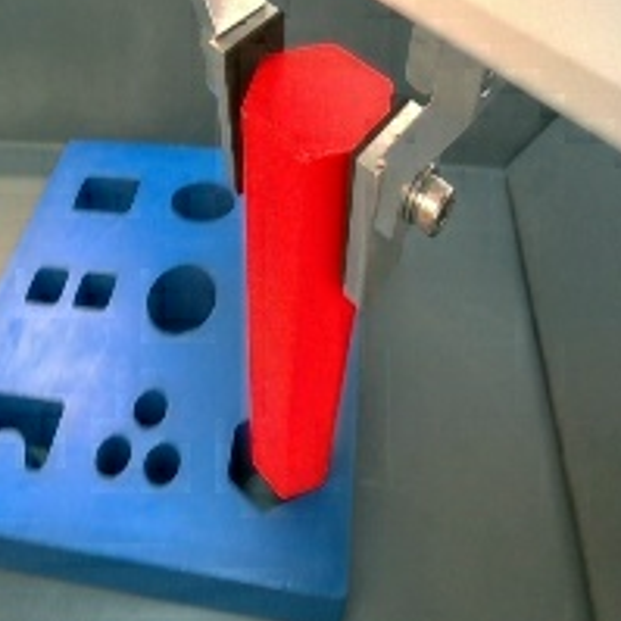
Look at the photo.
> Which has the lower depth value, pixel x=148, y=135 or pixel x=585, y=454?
pixel x=585, y=454
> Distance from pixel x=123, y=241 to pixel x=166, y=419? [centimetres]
roughly 11.2 centimeters
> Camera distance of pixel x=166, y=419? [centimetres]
roughly 25.3 centimeters
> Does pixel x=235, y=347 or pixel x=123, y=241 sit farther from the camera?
pixel x=123, y=241
